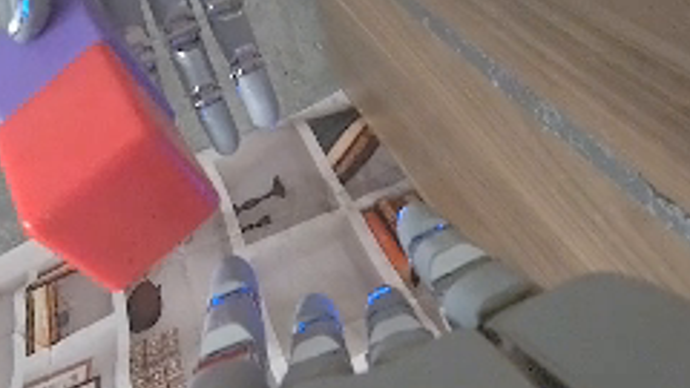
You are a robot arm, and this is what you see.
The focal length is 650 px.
Prompt: Along the viewing direction, how far away is the purple block at pixel column 21, row 67? (Unit: inches) A rough figure will do.
Response: 7 inches.

Prompt: distance the purple block at pixel column 21, row 67 and the red block at pixel column 104, row 173
(Unit: inches) A rough figure will do.
Response: 2 inches.

Prompt: Let me know whether the red block at pixel column 104, row 173 exceeds 4.2 inches in width. (Y/N)
Response: N.

Prompt: Report the depth value at the red block at pixel column 104, row 173. (Unit: inches) A rough figure will do.
Response: 6 inches.

